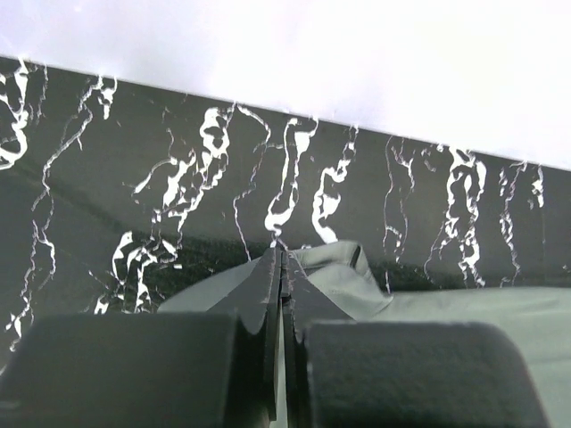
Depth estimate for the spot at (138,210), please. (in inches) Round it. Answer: 11 in.
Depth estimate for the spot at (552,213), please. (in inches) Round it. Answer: 13 in.
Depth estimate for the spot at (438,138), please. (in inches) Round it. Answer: 13 in.
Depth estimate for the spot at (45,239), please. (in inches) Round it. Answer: 10 in.
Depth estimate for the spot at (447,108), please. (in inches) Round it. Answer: 11 in.
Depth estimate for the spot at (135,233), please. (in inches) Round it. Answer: 11 in.
